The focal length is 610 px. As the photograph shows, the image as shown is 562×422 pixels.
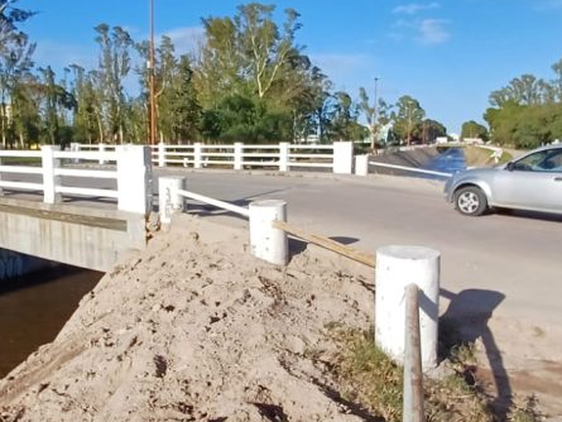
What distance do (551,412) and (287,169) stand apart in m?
18.0

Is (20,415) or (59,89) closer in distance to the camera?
(20,415)

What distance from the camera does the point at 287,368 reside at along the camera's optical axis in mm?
4715

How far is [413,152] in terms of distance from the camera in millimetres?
82008

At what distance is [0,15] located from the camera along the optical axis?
3649 cm

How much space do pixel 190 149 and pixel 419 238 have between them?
22441mm

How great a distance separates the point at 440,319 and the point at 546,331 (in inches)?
34.9

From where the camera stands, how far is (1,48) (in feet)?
149

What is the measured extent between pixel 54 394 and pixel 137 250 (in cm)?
390

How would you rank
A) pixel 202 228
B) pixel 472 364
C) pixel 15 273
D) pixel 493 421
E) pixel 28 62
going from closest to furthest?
1. pixel 493 421
2. pixel 472 364
3. pixel 202 228
4. pixel 15 273
5. pixel 28 62

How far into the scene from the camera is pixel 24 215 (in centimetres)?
1098

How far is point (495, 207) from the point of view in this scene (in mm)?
11592

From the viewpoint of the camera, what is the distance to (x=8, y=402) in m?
5.28

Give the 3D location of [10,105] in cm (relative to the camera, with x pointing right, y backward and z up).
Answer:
(-2433, -5306, 949)

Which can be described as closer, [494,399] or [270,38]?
[494,399]

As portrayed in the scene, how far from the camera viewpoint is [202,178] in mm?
19468

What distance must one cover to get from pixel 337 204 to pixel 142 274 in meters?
5.87

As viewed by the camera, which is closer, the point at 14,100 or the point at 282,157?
the point at 282,157

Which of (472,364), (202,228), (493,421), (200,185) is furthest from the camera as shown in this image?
(200,185)

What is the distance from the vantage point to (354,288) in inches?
255

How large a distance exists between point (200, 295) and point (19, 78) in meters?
53.0

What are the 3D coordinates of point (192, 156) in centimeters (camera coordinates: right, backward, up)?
(-383, -2597, 234)

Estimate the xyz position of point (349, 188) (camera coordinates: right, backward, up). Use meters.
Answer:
(1.69, -15.96, 0.56)
